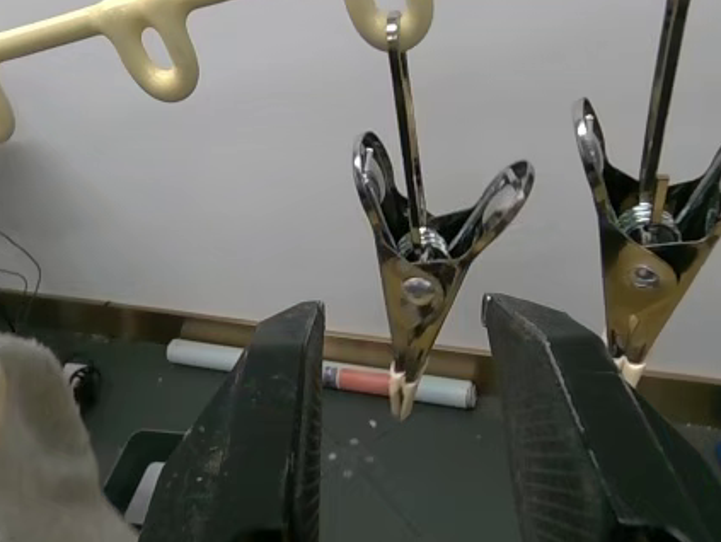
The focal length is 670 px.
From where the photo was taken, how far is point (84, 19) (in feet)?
0.507

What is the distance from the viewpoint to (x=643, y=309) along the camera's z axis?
179 mm

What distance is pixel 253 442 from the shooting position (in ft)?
0.227

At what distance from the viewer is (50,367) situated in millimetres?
196

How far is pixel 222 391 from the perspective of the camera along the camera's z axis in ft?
0.259

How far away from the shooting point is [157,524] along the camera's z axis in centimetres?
6.4

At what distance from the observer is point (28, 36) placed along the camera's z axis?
6.16 inches

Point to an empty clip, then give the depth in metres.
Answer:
(416, 268), 0.167 metres
